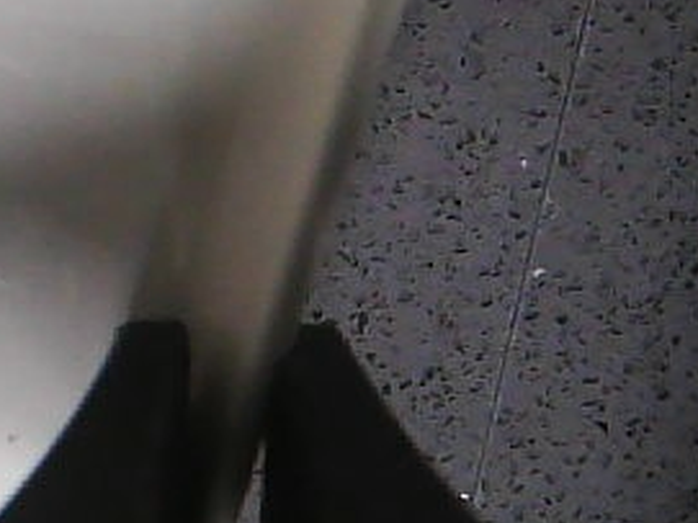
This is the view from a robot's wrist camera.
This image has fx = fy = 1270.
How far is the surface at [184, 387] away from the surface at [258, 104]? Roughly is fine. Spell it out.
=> Two inches
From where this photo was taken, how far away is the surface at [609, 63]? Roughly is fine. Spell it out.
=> Eleven inches
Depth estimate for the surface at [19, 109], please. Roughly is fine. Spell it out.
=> Six inches
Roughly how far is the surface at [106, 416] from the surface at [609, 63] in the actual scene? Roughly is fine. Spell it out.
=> Eight inches
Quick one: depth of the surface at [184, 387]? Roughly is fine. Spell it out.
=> Four inches
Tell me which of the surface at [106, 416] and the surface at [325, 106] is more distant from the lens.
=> The surface at [325, 106]
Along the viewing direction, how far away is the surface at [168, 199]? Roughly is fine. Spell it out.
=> Six inches
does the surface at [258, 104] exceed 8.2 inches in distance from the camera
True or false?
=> False
